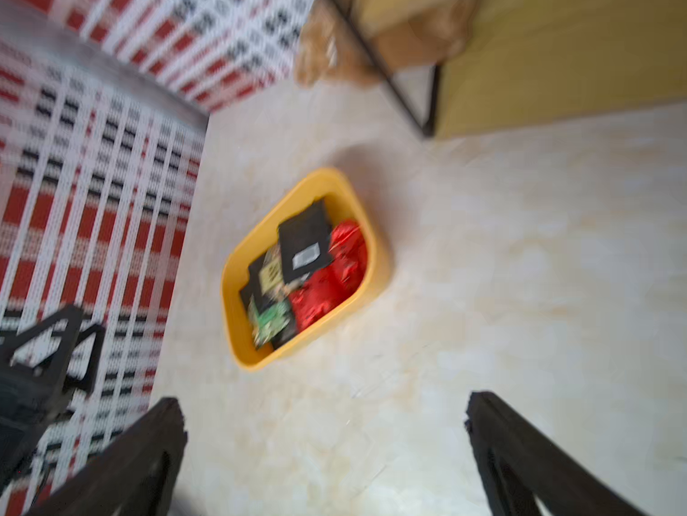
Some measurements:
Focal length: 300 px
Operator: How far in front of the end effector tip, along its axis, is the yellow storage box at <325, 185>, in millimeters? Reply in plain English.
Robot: For the fingertips to be even with the yellow storage box at <325, 185>, the arm must advance 306 millimeters.
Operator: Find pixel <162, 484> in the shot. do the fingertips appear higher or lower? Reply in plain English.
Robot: The fingertips are higher in the shot.
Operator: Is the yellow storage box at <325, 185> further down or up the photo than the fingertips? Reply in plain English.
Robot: The yellow storage box at <325, 185> is further up in the photo.
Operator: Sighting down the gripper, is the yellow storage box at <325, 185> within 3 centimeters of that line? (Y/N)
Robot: Y
